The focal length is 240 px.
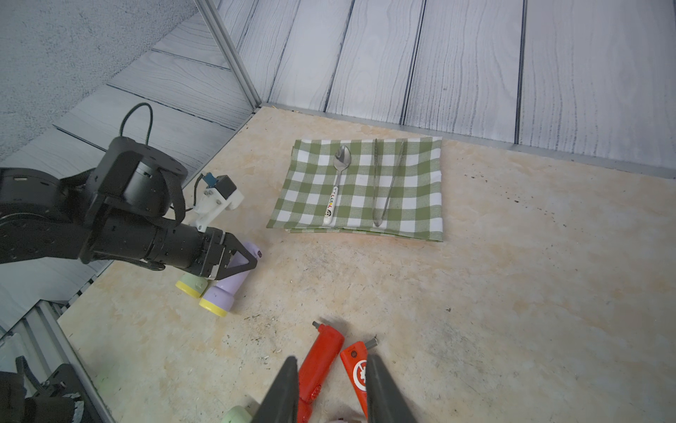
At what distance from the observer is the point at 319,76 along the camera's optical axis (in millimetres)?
585

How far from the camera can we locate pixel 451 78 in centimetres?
43.3

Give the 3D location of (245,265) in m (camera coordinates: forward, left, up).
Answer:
(0.379, 0.142, -0.061)

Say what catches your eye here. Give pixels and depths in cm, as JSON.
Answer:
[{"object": "red flashlight", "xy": [323, 351], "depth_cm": 31.5}]

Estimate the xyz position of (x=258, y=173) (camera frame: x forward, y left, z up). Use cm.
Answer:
(56.6, 17.9, 11.3)

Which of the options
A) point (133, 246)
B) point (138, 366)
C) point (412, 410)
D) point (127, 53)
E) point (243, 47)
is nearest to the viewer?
point (133, 246)

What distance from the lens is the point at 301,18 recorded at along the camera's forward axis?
0.512 m

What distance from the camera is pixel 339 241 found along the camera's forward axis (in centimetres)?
42.3

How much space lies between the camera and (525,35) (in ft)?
1.133

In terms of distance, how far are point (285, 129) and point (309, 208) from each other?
0.276 metres

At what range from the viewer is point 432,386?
0.959ft

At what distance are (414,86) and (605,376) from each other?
490mm

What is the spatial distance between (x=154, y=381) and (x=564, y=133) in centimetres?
76.8

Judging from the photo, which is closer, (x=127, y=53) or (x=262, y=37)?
(x=127, y=53)

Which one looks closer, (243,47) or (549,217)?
(549,217)

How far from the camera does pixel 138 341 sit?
0.420 m

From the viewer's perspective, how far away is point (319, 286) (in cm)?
39.2

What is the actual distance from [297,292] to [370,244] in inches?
5.71
